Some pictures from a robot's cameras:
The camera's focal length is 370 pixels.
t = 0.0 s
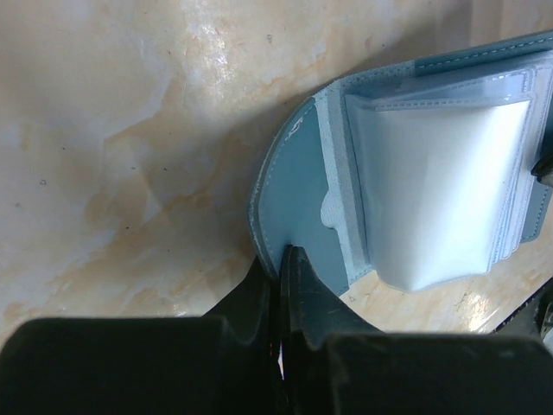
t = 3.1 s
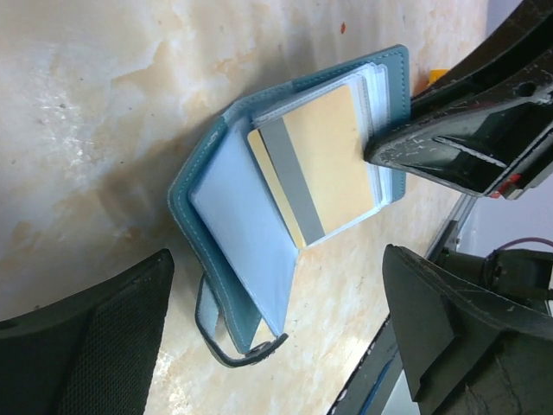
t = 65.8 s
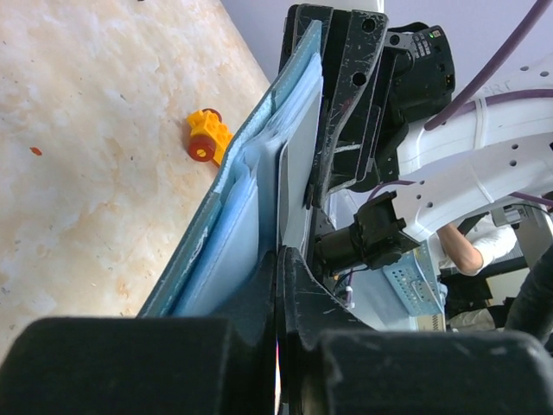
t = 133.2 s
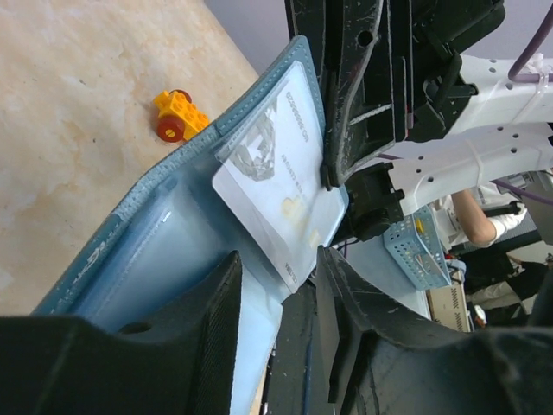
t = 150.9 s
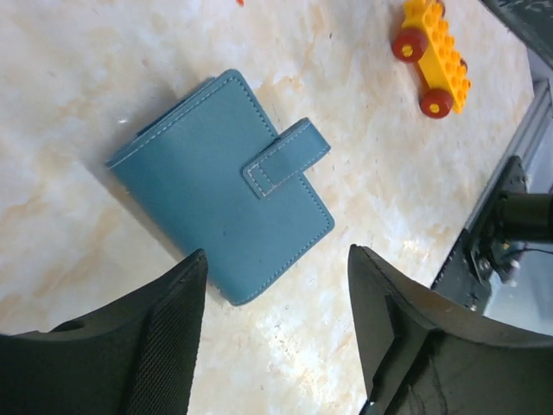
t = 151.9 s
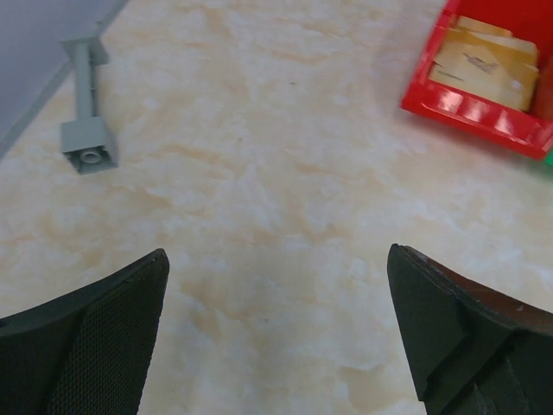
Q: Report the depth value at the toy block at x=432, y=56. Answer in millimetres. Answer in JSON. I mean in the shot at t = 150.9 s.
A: {"result_mm": 320}
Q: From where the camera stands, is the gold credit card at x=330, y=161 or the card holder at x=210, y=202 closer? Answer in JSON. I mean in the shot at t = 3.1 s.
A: {"result": "card holder"}
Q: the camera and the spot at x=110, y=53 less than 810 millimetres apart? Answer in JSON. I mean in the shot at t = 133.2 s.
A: {"result": true}
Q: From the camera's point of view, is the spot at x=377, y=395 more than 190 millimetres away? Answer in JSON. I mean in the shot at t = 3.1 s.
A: {"result": true}
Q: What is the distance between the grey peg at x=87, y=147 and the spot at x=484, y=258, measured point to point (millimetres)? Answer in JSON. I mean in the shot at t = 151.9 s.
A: {"result_mm": 312}
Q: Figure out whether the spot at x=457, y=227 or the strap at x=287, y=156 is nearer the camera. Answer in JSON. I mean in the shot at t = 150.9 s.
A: {"result": "strap at x=287, y=156"}
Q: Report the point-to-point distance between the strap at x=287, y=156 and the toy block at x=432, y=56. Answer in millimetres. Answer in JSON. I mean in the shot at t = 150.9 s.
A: {"result_mm": 210}
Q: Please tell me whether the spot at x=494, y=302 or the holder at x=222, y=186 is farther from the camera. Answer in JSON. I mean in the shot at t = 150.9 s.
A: {"result": "spot at x=494, y=302"}
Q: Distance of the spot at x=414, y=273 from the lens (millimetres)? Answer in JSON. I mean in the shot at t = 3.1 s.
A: {"result_mm": 115}
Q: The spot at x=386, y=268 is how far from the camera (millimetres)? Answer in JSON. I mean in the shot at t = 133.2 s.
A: {"result_mm": 839}
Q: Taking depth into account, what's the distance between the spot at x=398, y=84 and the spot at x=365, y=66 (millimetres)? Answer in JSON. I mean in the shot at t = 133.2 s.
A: {"result_mm": 39}
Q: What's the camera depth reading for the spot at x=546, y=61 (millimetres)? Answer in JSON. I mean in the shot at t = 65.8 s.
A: {"result_mm": 338}
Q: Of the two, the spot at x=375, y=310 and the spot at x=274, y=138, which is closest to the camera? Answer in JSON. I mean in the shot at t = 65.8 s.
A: {"result": "spot at x=274, y=138"}
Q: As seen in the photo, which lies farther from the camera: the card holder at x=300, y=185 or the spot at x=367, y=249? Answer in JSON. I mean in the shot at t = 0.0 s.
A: {"result": "spot at x=367, y=249"}
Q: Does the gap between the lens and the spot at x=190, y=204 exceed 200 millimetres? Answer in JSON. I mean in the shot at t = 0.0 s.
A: {"result": false}
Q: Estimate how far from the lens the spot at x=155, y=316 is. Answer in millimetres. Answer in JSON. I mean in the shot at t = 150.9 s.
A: {"result_mm": 87}
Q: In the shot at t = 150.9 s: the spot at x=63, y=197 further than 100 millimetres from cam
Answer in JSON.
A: {"result": true}
